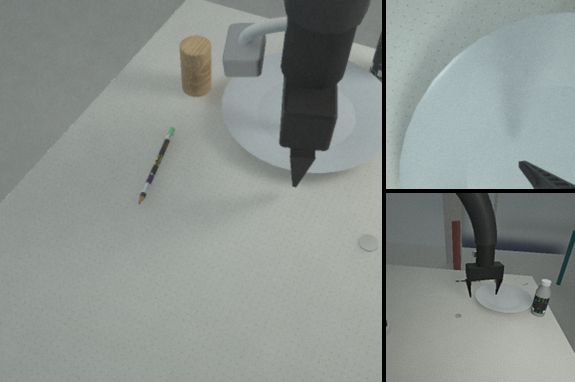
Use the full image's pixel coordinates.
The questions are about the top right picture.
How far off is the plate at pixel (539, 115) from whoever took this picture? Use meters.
0.174
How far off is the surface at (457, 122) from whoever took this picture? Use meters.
0.155
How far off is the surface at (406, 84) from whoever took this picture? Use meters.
0.154
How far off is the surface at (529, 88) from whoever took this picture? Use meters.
0.169
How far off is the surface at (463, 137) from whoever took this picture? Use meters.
0.161
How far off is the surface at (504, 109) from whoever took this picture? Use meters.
0.168
